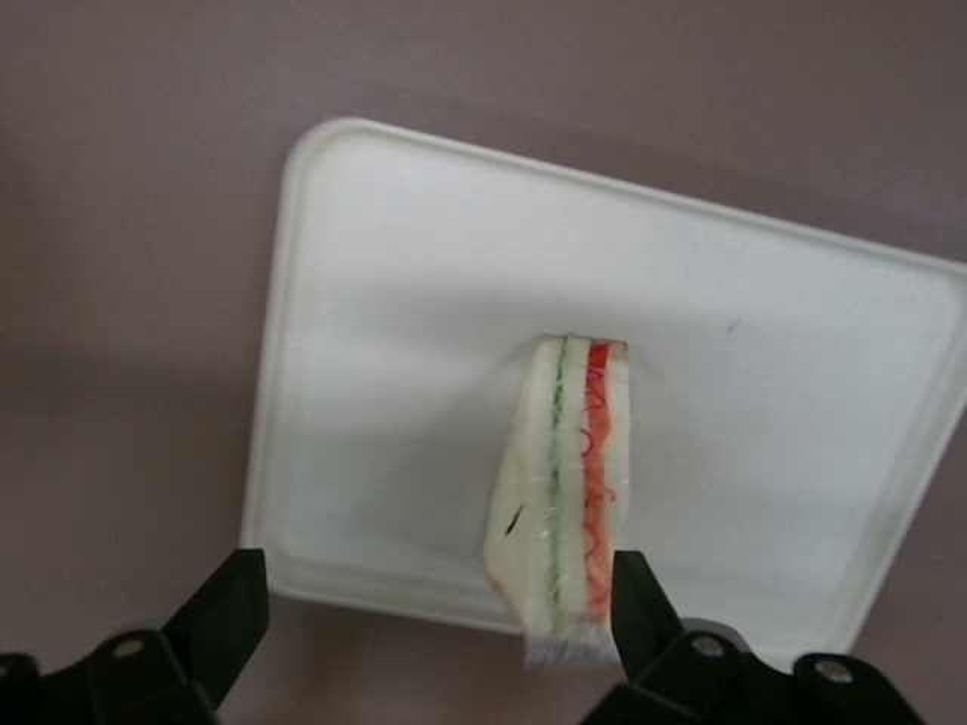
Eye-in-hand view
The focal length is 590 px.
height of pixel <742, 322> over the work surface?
It's 0.0 cm up.
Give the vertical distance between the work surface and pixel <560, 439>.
It's 5.2 cm up.
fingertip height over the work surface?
I'd estimate 16.6 cm.
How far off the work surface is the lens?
It's 30.9 cm up.
